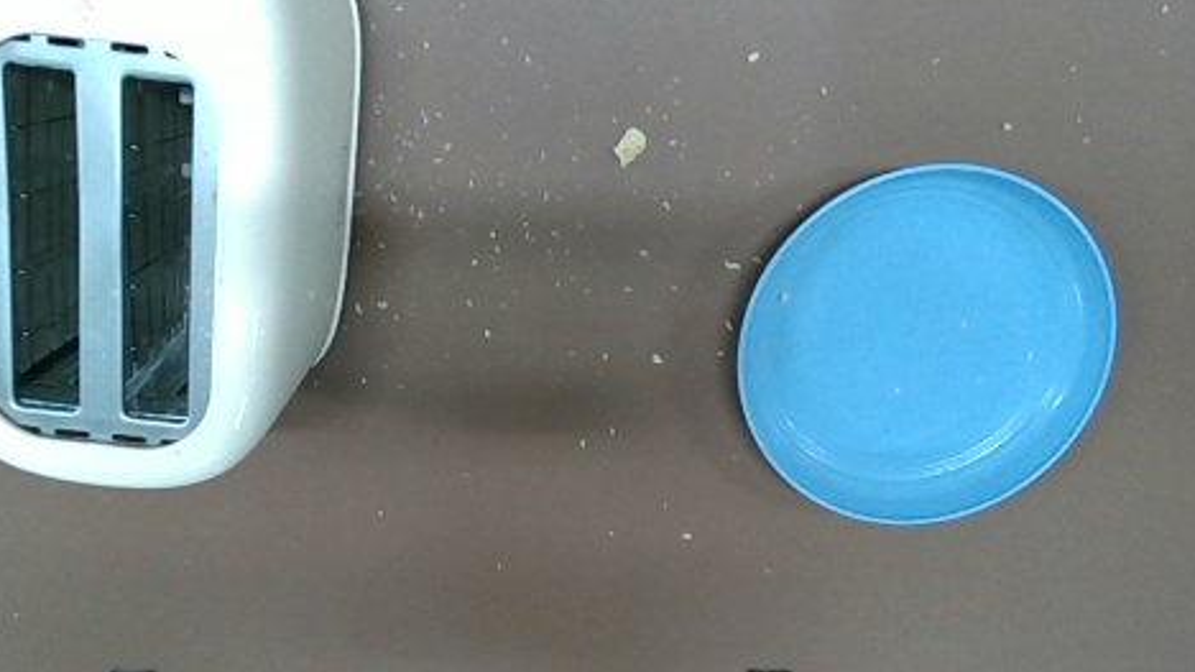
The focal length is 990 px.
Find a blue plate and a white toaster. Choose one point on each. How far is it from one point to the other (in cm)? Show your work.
Blue plate: pixel (928, 343), depth ≈ 53.2 cm
White toaster: pixel (144, 57), depth ≈ 33.9 cm
Gap across the image ≈ 36.4 cm
Depth gap = 53.2 - 33.9 = 19.3 cm
Total distance = sqrt(gap across the image^2 + depth gap^2) = sqrt(36.4^2 + 19.3^2) = 41.2 cm
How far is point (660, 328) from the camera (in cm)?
53.4
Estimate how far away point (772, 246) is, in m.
0.521
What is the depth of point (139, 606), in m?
0.584
